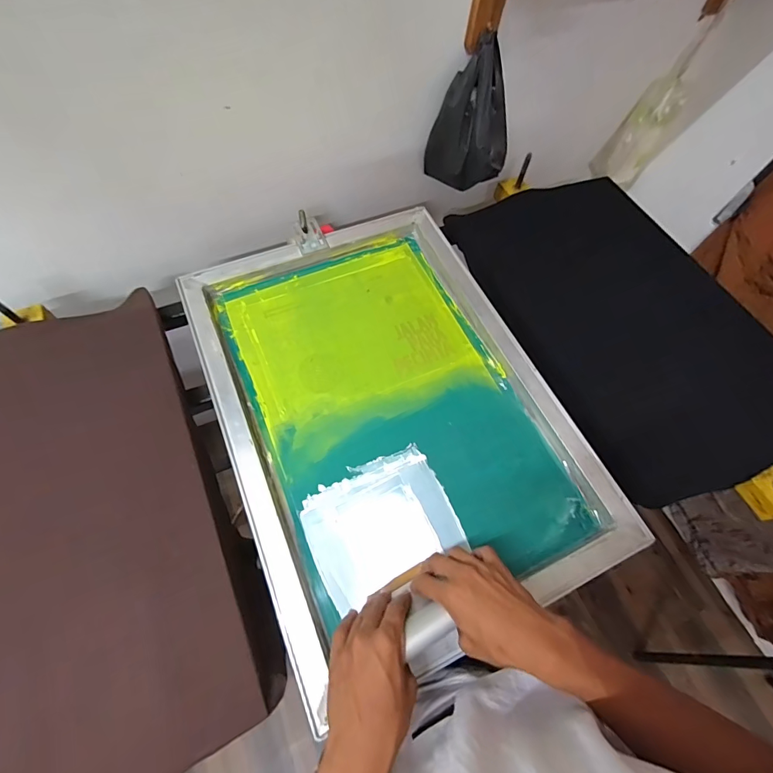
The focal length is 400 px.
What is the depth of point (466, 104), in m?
0.686
